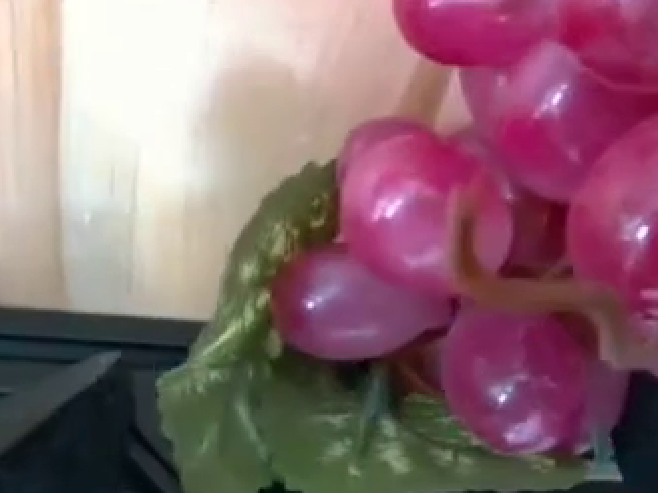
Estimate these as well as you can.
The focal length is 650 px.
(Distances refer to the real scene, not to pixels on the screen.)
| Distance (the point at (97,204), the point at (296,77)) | 0.045 metres. |
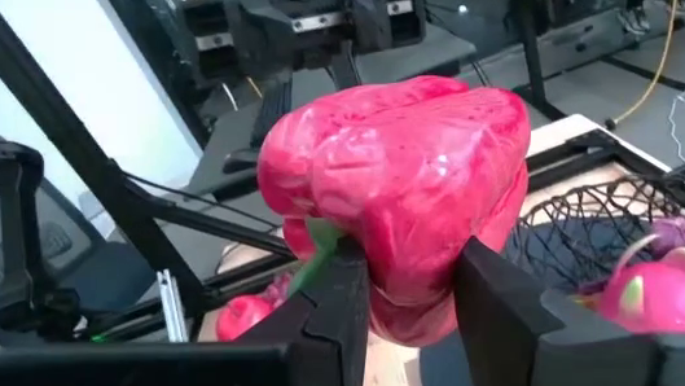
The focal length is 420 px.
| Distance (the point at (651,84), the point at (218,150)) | 2.443 metres. |
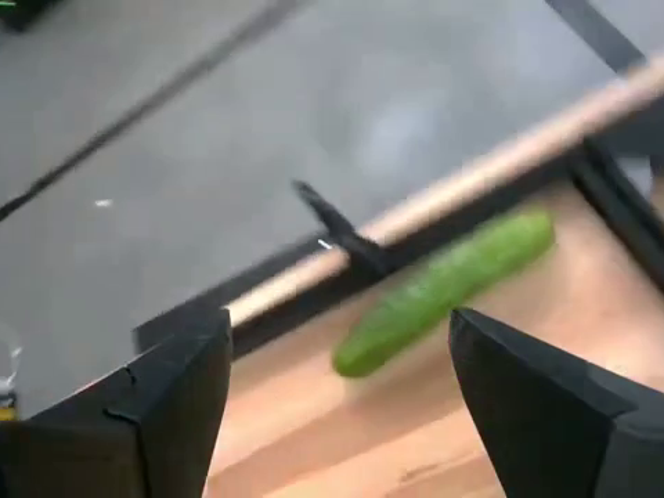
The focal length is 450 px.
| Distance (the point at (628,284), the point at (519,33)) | 1.240 metres. |
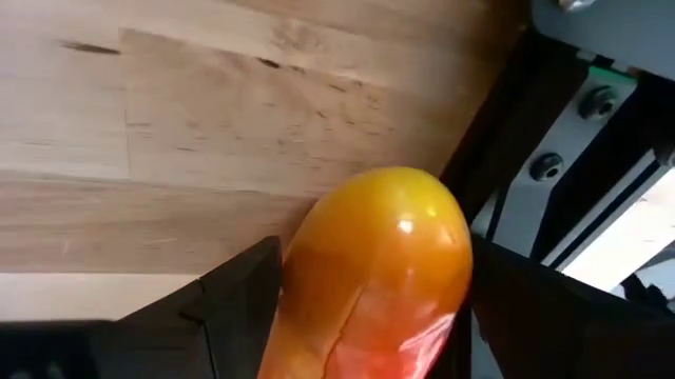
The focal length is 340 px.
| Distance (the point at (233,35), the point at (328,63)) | 0.024 metres. |
